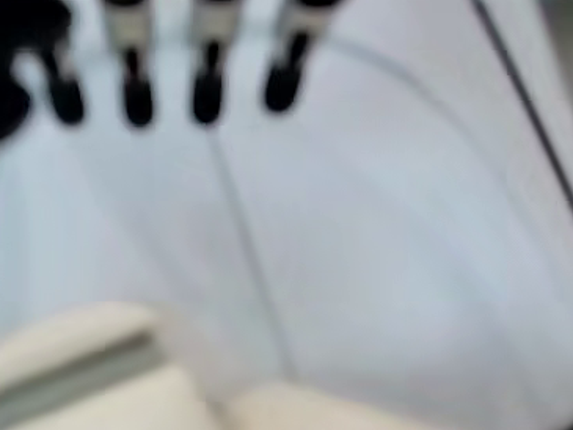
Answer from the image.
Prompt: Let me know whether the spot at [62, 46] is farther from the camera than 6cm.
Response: yes

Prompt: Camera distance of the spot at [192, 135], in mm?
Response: It's about 725mm away.

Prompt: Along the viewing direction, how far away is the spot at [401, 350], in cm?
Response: About 92.3cm.

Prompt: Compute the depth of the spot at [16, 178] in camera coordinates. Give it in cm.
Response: It's roughly 59.4cm from the lens.

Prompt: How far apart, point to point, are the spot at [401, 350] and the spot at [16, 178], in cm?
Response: Approximately 69.2cm.

